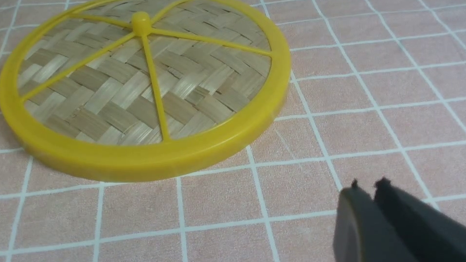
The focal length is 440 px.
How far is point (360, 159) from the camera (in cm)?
28.2
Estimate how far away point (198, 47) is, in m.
0.344
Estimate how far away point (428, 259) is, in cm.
8.1
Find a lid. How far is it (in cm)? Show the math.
Pixel: (143, 81)
Edge pixels: (2, 111), (290, 60)
Size in pixels = √((290 - 2)² + (111 - 60)²) = 292 px
Real size ≈ 21.0 cm
Depth = focal length × real size / size in pixels = 440 × 21.0 / 292 = 31.6 cm
